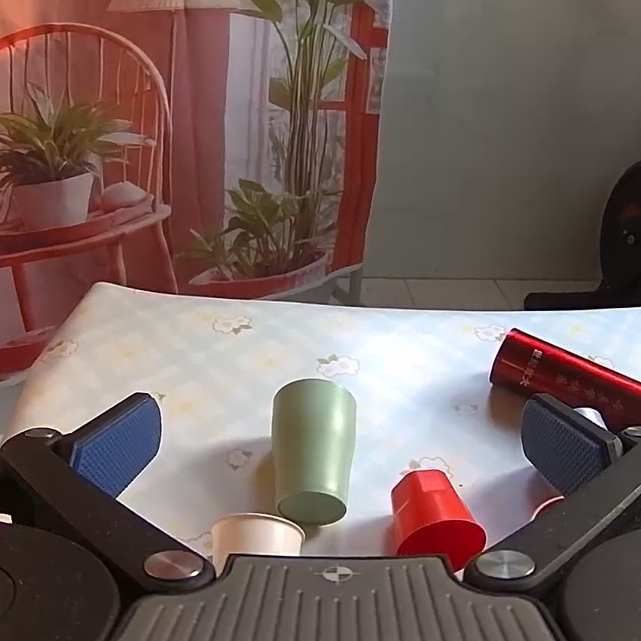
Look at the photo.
If the red cup at (x=431, y=520) tows the green cup at (x=313, y=424) behind it, which way is the pair heading in the image, right or left?
Answer: right
After a horizontal flip of the picture, which one should I tell a viewer is the rightmost, the green cup at (x=313, y=424) or the red cup at (x=431, y=520)?
Answer: the green cup
If this image loads line by line from the top down, which of the green cup at (x=313, y=424) or the white cup at (x=251, y=533) appears on screen first?
Answer: the green cup
